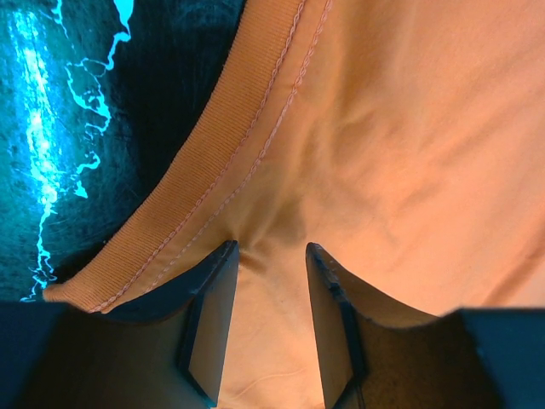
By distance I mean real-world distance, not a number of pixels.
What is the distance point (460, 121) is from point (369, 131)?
0.163ft

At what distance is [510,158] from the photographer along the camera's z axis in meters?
0.180

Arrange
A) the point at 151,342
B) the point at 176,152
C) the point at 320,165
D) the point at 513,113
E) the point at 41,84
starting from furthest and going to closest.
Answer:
the point at 513,113 → the point at 320,165 → the point at 176,152 → the point at 41,84 → the point at 151,342

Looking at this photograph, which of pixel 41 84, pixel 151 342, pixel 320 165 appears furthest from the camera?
pixel 320 165

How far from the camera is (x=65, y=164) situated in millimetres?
107

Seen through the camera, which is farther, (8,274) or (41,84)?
(8,274)

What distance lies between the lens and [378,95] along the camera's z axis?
0.432 feet

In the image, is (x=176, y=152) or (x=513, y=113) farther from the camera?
(x=513, y=113)

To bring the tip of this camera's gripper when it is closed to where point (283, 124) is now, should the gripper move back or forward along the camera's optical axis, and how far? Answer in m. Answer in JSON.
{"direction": "back", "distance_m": 0.026}

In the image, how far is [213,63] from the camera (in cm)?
10.7

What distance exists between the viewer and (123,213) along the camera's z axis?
124 millimetres

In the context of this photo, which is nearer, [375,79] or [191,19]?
[191,19]

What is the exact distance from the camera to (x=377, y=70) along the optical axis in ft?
0.414

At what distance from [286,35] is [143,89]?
4.8cm

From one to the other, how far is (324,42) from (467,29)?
63mm

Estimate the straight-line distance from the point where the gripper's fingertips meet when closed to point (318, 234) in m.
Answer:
0.028

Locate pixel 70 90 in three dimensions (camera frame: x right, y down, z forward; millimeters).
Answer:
(-60, -34, 97)

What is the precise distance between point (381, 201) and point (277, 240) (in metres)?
0.055

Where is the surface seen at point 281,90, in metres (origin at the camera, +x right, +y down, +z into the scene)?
(0.003, -0.040, 0.114)

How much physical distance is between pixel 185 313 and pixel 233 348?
0.425 ft

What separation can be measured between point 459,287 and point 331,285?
0.189 meters

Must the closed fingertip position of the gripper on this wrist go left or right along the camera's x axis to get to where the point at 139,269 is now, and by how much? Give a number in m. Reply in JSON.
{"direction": "left", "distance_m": 0.049}

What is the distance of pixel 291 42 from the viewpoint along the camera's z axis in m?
0.107

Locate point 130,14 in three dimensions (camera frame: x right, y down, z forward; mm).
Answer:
(-40, -54, 92)

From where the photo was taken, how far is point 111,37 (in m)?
0.094

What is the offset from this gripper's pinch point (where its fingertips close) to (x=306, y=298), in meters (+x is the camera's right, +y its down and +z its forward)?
(0.020, 0.032, 0.039)

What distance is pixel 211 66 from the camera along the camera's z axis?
10.7cm
